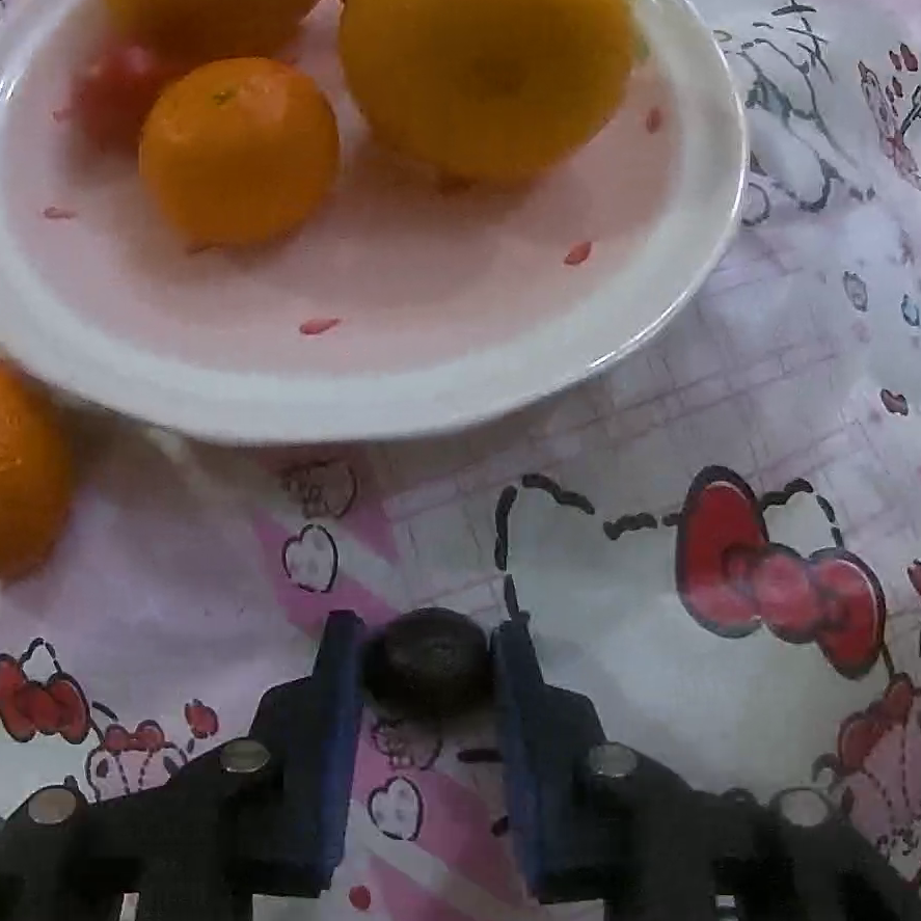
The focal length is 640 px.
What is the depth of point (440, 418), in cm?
10.2
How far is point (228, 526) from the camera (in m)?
0.123
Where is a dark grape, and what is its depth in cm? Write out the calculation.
Location: (427, 662)
Opposite edges: (428, 607), (428, 723)
Apparent size = 723 - 607 = 116 px
Actual size ≈ 2.2 cm
Distance from the camera = focal length · actual size / apparent size = 640 · 2.2 / 116 = 12.1 cm
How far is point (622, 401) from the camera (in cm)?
13.1
